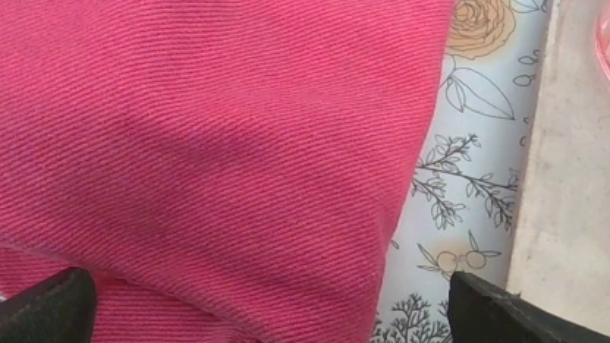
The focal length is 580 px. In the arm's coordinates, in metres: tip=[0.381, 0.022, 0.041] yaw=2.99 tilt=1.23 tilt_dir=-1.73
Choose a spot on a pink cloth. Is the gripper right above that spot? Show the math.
Pink cloth: pixel (270, 296)
Where the gripper would land: (268, 281)
Offset right in the image ≈ 0.001 m
Offset up in the image ≈ -0.005 m
Image right, in the arm's axes = (cos(yaw), sin(yaw)) = (cos(2.99), sin(2.99)) = (-0.989, 0.151)
Image up, in the arm's axes = (-sin(yaw), cos(yaw)) = (-0.151, -0.989)
Move = offset right × image right + offset up × image up = 0.001 × (-0.989, 0.151) + (-0.005) × (-0.151, -0.989) = (0.000, 0.005) m
Goal = tip + move = (0.381, 0.022) + (0.000, 0.005) = (0.381, 0.027) m
Distance to move = √(0.000² + 0.005²) = 0.005 m
Lined up (within 0.02 m)? 0.005 < 0.02, so yes
